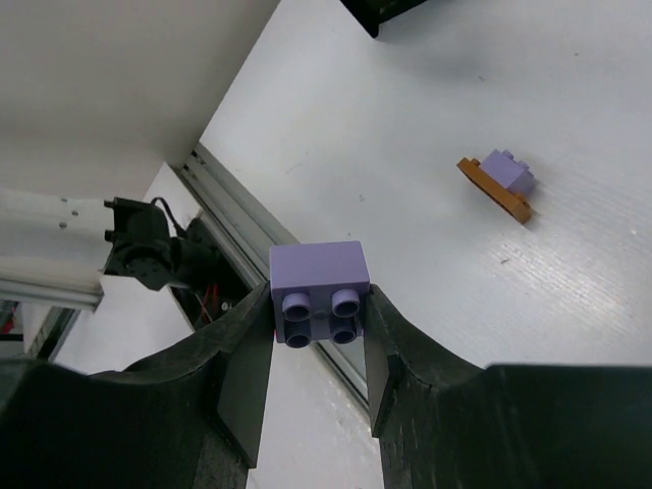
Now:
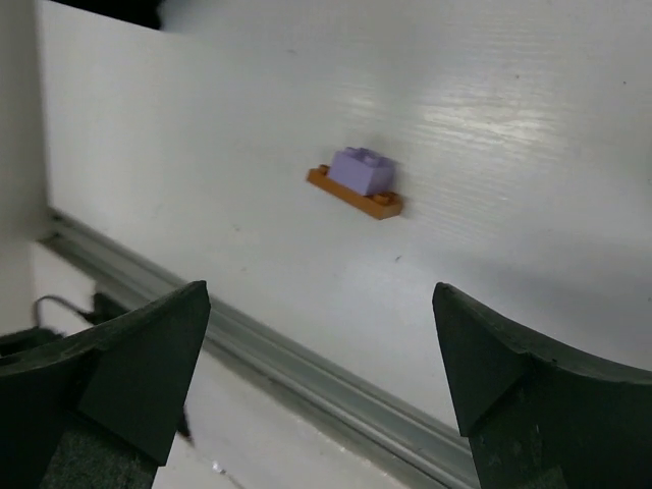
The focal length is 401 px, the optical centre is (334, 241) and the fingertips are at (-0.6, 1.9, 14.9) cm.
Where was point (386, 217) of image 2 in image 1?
[515, 217]
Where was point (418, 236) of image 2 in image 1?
[533, 247]
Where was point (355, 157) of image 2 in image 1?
[509, 157]
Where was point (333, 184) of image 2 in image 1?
[481, 174]
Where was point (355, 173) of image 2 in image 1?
[505, 168]
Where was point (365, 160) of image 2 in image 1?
[518, 162]
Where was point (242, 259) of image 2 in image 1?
[353, 225]
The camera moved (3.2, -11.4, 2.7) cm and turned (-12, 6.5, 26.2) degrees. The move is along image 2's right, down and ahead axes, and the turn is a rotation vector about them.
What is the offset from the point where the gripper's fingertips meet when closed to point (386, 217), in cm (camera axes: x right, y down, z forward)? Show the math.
Same point in image 1: (515, 217)
Lens distortion: small
Without the rotation = (515, 217) rotated by (12, -6.5, -26.2) degrees = (424, 66)
Shift in y = 66 - 217 = -151 px
Pixels from centre = 66 - 241 = -175 px
Depth = (focal length · move down - pixels from centre · move ahead) / shift = (401 · (-11.4) - (-175) · 2.7) / (-151) = (-4571.4 - (-472.5)) / (-151) = -4098.9 / (-151) = 27.1 cm
Right of the camera = (x - centre x) · depth / focal length = (386 - 334) · 27.1 / 401 = 3.5 cm
Down from the camera = (y - centre y) · depth / focal length = (217 - 241) · 27.1 / 401 = -1.6 cm
From the fingertips = (right, down, depth) - fingertips = (3.5, -1.6, 27.1) - (-0.6, 1.9, 14.9) = (4.1, -3.5, 12.2) cm
Between the fingers? no
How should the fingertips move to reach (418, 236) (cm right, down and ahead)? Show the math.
Same point in image 1: (533, 247)
Lens distortion: small
Without the rotation = (533, 247) rotated by (12, -6.5, -26.2) degrees = (451, 88)
Shift in y = 88 - 236 = -148 px
Pixels from centre = 88 - 241 = -153 px
Depth = (focal length · move down - pixels from centre · move ahead) / shift = (401 · (-11.4) - (-153) · 2.7) / (-148) = (-4571.4 - (-413.1)) / (-148) = -4158.3 / (-148) = 28.1 cm
Right of the camera = (x - centre x) · depth / focal length = (418 - 334) · 28.1 / 401 = 5.9 cm
Down from the camera = (y - centre y) · depth / focal length = (236 - 241) · 28.1 / 401 = -0.4 cm
From the fingertips = (right, down, depth) - fingertips = (5.9, -0.4, 28.1) - (-0.6, 1.9, 14.9) = (6.5, -2.3, 13.2) cm
Between the fingers? no
